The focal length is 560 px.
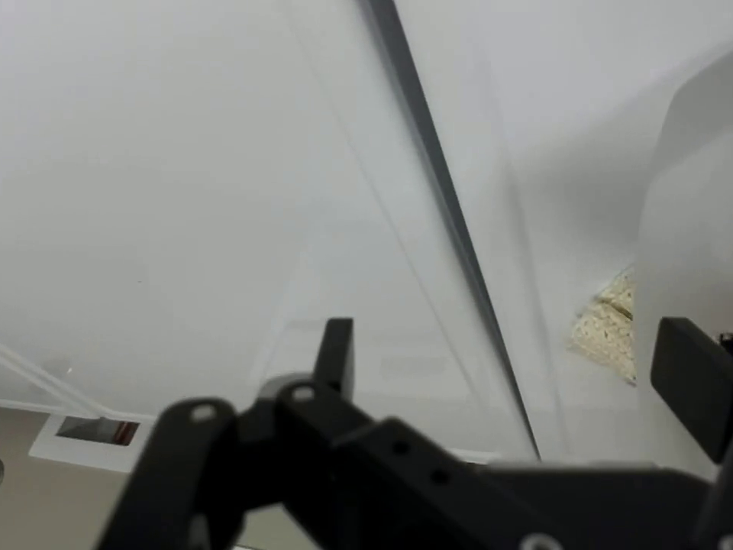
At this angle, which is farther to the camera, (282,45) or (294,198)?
(294,198)

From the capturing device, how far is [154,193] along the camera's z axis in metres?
0.390

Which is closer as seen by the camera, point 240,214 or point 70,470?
point 240,214

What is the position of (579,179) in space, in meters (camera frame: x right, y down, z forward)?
(0.109, -0.049, 0.280)

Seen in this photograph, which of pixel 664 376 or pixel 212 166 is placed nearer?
pixel 664 376

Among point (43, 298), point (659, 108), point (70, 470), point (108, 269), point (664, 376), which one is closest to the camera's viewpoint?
point (664, 376)

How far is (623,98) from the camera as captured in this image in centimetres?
23.7

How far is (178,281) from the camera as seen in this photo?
1.601 feet

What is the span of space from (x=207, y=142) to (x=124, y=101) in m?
0.048

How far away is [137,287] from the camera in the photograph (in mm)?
518

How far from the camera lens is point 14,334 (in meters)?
0.728

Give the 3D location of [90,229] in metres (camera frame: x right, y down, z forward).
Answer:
(-0.216, -0.036, 0.454)

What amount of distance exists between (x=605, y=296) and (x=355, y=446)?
0.301m

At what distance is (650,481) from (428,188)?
239 millimetres

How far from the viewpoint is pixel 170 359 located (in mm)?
651

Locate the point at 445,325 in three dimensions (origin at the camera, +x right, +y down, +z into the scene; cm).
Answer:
(6.2, 3.9, 43.3)

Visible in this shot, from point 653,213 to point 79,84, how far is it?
1.049ft

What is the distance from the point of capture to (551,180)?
0.286 meters

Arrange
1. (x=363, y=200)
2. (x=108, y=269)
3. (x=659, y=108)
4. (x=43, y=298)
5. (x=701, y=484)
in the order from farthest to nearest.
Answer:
1. (x=43, y=298)
2. (x=108, y=269)
3. (x=363, y=200)
4. (x=659, y=108)
5. (x=701, y=484)

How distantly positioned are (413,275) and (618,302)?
135 millimetres

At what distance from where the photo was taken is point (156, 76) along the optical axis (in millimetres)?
300

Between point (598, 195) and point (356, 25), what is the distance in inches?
5.82

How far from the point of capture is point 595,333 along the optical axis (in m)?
0.366
